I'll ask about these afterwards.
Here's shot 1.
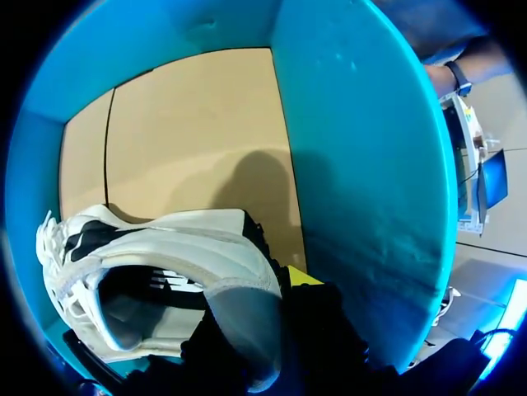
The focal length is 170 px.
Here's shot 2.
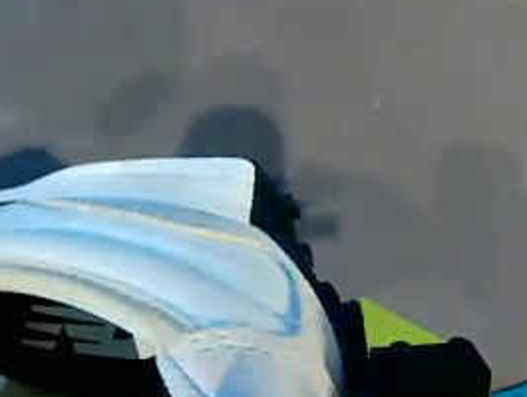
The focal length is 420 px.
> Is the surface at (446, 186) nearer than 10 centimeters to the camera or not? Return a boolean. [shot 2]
false
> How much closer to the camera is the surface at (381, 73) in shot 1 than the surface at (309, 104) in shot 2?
24.6 centimeters
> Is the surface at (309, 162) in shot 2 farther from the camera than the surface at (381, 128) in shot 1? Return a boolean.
true
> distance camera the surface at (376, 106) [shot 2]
28.9 centimeters
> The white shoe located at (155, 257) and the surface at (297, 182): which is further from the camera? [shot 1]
the surface at (297, 182)
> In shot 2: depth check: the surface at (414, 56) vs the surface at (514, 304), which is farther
the surface at (514, 304)
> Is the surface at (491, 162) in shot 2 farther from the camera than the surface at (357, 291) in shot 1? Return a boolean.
true
